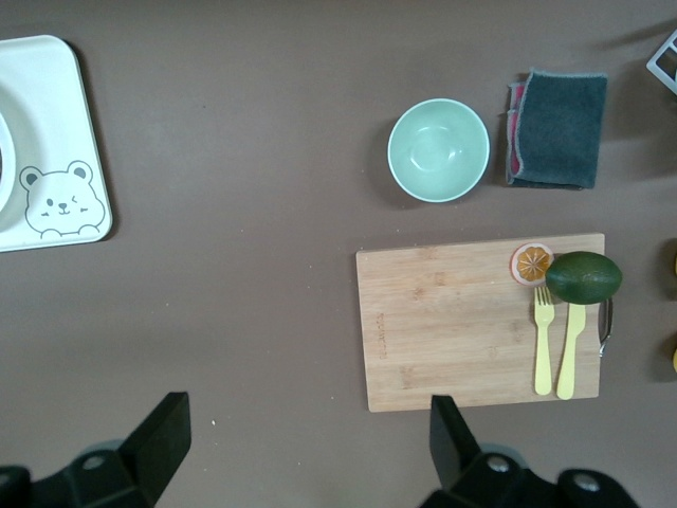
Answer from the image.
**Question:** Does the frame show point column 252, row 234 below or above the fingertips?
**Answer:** above

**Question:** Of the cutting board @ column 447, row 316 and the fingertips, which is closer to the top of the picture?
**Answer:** the cutting board @ column 447, row 316

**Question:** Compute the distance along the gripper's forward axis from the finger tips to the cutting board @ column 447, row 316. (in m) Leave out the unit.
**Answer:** 0.392

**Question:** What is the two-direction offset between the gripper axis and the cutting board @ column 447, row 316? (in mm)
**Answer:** 161 to the right, then 70 down

